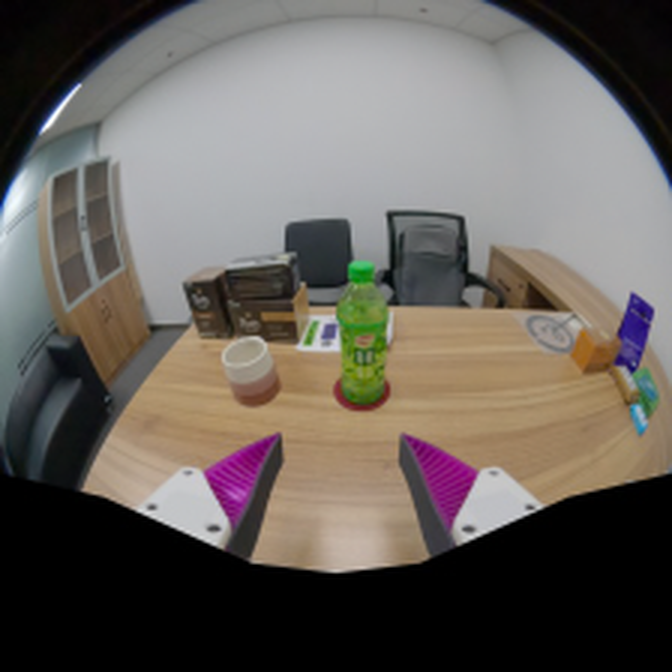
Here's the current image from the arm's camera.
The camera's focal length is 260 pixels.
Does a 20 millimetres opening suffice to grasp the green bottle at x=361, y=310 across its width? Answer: no
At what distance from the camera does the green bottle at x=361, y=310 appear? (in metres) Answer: Around 0.304 metres.
